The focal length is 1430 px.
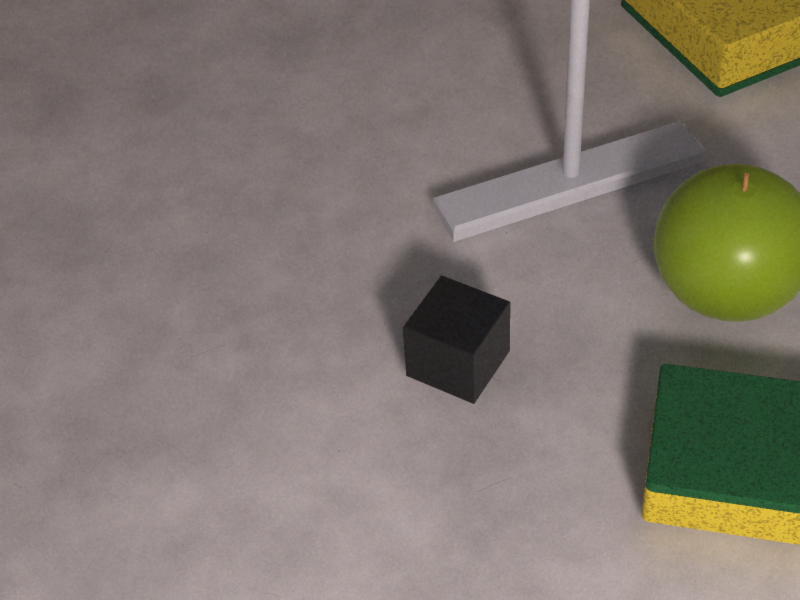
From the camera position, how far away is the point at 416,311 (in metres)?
0.721

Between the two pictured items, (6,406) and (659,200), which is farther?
(659,200)

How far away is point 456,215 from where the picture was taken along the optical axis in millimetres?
805

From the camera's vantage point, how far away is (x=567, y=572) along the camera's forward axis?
0.662 m

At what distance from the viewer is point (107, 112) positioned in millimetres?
899

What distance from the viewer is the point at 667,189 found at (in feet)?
2.716

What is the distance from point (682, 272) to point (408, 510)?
183 mm

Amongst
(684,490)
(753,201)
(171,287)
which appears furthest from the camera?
(171,287)

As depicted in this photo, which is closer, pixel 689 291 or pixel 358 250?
pixel 689 291

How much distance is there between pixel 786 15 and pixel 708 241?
0.746 feet

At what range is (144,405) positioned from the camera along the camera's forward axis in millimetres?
741

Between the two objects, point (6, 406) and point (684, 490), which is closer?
point (684, 490)

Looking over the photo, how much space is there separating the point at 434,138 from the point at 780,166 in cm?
20.5

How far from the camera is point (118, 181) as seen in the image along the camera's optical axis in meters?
0.856

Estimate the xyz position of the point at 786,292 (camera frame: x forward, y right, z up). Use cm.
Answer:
(72.0, 19.4, 0.4)

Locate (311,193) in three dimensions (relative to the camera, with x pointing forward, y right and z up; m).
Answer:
(0.840, -0.052, 0.063)

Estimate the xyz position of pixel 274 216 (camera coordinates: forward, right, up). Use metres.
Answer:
(0.829, -0.073, 0.048)

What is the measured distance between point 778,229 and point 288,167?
11.74 inches

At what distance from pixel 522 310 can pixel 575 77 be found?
0.420 feet

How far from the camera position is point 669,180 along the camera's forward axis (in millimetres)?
833

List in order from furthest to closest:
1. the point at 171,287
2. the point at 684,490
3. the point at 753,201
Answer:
the point at 171,287
the point at 753,201
the point at 684,490

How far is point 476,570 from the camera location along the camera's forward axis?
2.183 ft

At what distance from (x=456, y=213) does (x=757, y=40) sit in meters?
0.218
